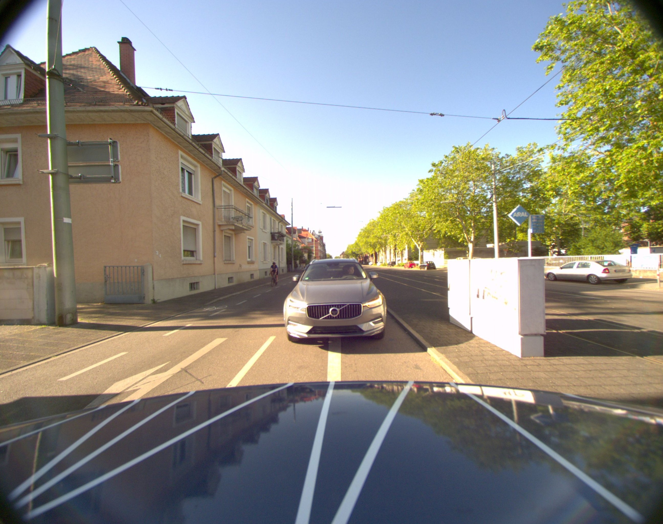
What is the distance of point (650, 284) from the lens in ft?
42.2

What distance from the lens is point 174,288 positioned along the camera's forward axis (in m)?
10.4

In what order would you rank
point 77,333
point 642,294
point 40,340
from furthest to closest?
point 642,294
point 77,333
point 40,340

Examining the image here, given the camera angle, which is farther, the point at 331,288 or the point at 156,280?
the point at 156,280

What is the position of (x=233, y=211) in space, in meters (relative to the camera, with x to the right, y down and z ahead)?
(-7.15, -3.82, 16.77)

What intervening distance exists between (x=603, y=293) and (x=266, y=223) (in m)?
24.7

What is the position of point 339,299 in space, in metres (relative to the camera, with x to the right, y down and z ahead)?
(0.12, 0.62, 4.12)

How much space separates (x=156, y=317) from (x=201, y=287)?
4975mm

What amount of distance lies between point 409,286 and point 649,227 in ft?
161

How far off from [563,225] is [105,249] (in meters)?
69.1

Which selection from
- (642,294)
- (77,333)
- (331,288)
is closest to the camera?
(331,288)

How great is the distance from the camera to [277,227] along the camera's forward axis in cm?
2933

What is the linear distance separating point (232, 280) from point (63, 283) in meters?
10.8

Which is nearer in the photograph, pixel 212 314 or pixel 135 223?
pixel 212 314

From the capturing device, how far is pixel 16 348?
4.78 metres

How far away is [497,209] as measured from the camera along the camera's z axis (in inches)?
1076

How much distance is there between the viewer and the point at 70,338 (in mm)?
5496

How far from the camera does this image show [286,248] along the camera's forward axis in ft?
115

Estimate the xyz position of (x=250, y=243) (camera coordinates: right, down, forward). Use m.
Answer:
(-7.30, -1.81, 20.51)

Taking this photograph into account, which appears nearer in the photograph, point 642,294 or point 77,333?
point 77,333

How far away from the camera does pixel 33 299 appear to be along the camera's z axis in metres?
5.78

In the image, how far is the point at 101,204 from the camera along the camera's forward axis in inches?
362

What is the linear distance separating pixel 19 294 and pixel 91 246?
162 inches
